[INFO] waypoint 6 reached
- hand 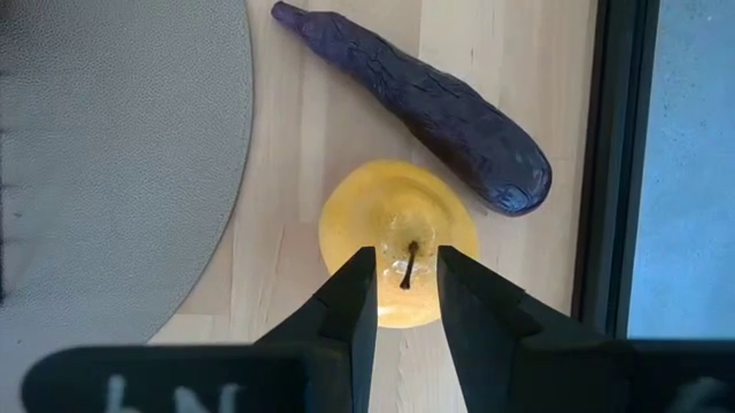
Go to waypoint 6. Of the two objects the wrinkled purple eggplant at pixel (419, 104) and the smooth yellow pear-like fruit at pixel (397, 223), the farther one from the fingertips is the wrinkled purple eggplant.
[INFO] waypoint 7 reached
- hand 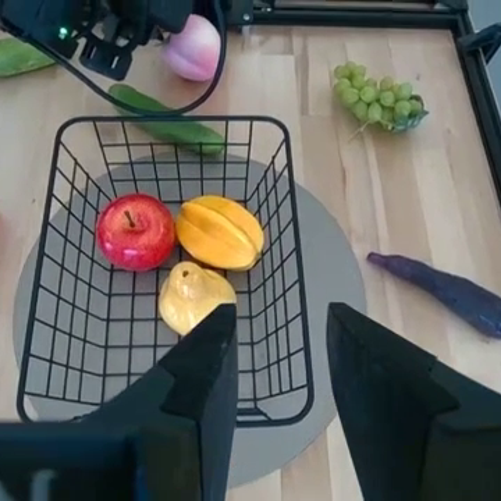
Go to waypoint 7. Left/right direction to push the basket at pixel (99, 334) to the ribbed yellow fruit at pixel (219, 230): right.
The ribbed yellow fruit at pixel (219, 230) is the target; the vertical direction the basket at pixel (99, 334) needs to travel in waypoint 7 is up.
